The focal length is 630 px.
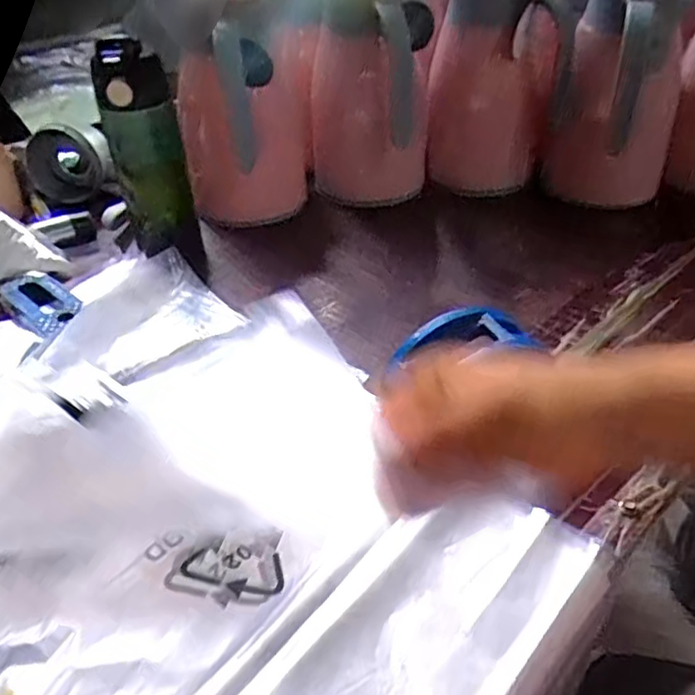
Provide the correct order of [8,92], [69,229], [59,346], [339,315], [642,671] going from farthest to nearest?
[8,92]
[69,229]
[339,315]
[59,346]
[642,671]

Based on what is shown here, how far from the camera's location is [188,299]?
1.904ft

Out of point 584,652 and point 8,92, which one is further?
point 8,92

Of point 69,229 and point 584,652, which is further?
point 69,229

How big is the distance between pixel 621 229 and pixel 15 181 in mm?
733

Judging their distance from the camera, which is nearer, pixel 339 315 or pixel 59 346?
pixel 59 346

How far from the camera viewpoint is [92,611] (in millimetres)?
361

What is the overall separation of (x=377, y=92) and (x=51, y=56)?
6.756 ft

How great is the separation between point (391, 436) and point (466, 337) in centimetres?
26.4

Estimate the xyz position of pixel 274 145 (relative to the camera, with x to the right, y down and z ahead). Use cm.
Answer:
(-8.5, -23.7, 73.9)

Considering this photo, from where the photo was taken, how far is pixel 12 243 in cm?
64.7

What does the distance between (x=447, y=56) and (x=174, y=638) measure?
763 millimetres

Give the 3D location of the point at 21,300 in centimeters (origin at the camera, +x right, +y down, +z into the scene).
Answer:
(-30.9, -4.4, 59.8)

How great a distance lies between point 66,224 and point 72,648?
0.50 m

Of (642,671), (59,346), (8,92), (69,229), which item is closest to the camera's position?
(642,671)

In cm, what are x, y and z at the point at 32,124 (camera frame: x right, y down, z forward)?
(-115.3, -81.8, 231.6)

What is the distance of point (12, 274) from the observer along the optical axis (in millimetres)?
636

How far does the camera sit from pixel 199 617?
0.36m

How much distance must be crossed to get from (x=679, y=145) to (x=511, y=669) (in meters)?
0.72

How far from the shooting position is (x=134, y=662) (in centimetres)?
34.0

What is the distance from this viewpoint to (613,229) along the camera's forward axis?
0.77 m

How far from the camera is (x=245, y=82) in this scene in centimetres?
64.7

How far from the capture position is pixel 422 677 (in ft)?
1.09
